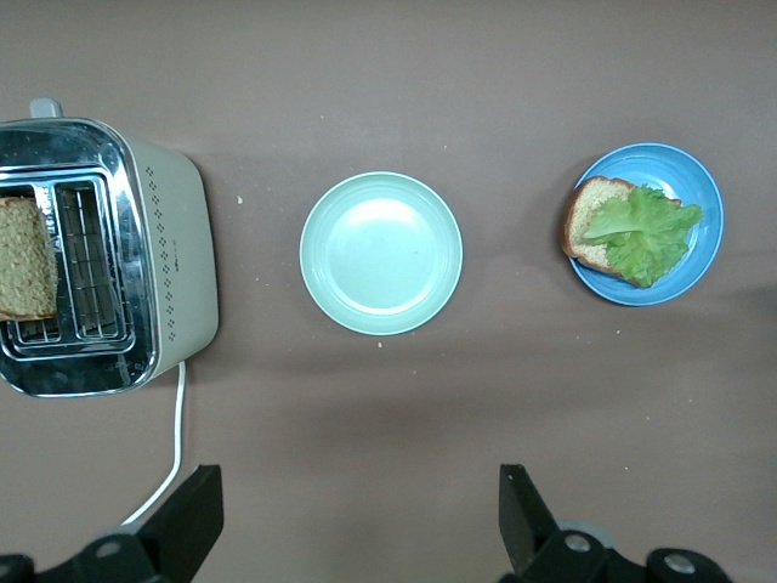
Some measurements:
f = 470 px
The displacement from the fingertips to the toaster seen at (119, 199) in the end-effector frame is 9.0 in left, 4.9 in up and 10.0 in forward.
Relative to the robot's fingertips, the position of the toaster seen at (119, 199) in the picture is higher.
